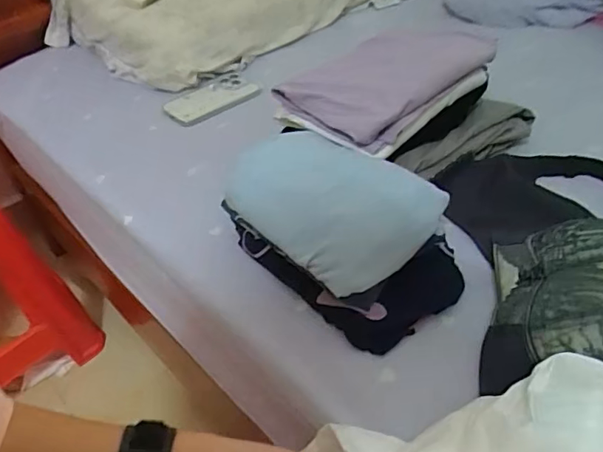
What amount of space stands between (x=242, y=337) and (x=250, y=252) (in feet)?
0.31

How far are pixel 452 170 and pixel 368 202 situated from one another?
17.8 centimetres

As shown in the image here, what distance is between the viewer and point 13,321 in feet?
3.03

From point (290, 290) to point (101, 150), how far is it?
38.3 centimetres

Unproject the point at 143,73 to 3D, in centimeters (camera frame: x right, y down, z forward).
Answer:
(-25.1, -24.2, 82.9)

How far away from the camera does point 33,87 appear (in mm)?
898

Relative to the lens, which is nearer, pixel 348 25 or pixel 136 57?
pixel 136 57

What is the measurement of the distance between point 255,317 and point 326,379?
0.350ft

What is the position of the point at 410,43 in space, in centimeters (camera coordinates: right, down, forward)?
(12.9, -21.5, 61.6)

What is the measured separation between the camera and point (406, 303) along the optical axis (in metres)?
0.50

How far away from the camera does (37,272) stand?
3.116 ft

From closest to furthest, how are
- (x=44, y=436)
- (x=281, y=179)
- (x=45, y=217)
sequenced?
(x=44, y=436)
(x=281, y=179)
(x=45, y=217)

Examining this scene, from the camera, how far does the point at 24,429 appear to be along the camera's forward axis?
354 millimetres

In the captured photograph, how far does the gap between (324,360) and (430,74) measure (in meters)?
0.32

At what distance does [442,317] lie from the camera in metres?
0.50

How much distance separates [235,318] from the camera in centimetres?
55.3

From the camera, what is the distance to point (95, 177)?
70.8 centimetres

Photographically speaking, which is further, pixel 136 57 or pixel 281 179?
pixel 136 57

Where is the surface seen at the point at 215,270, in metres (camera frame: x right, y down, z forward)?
(-0.099, 0.051, 0.601)

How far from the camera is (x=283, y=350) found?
508mm

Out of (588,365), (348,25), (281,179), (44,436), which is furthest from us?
(348,25)

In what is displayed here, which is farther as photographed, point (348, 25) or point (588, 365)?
point (348, 25)

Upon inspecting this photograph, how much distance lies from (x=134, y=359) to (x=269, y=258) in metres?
0.73
